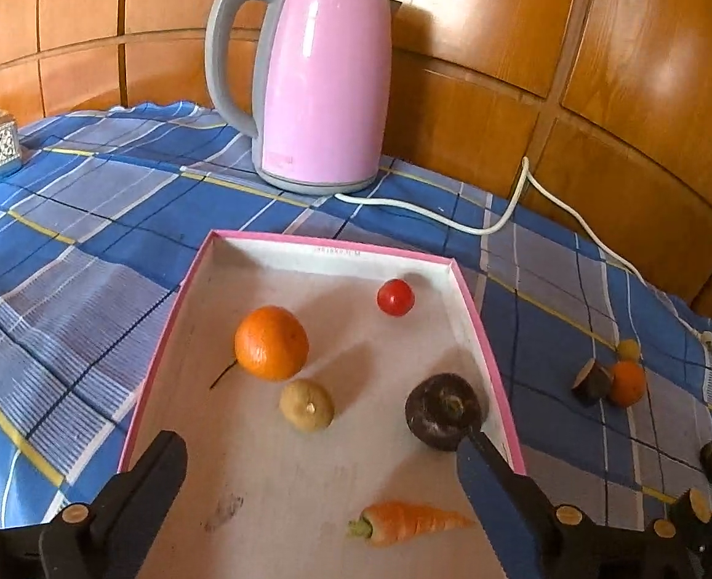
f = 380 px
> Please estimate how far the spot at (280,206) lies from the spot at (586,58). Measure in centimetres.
approximately 43.8 centimetres
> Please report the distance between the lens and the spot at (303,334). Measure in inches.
approximately 8.1 inches
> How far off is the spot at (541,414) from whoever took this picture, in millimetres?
approximately 234 millimetres
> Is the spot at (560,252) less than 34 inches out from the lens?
yes
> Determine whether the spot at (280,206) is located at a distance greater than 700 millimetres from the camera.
no
